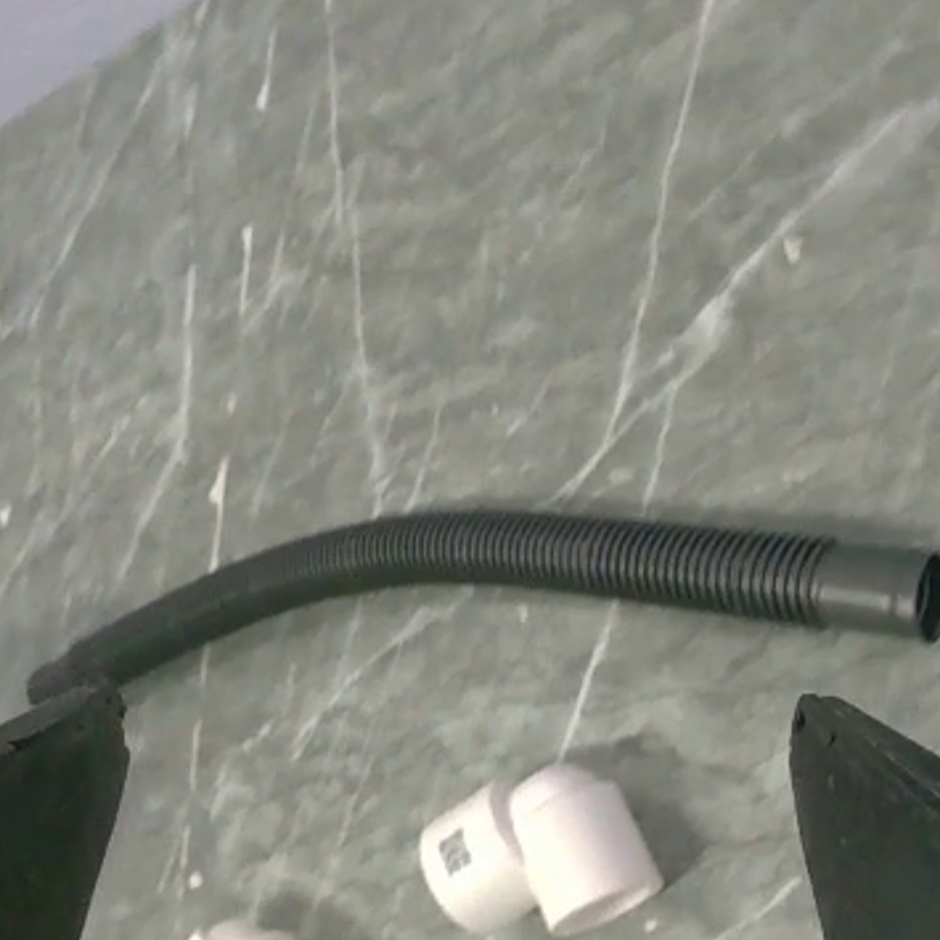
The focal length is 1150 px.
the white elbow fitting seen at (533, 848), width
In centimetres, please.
6.0 cm
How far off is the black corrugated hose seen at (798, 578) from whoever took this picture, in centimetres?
30.0 cm
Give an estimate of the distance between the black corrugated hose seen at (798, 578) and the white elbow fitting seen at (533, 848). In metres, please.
0.102 m
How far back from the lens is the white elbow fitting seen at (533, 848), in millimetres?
313 mm
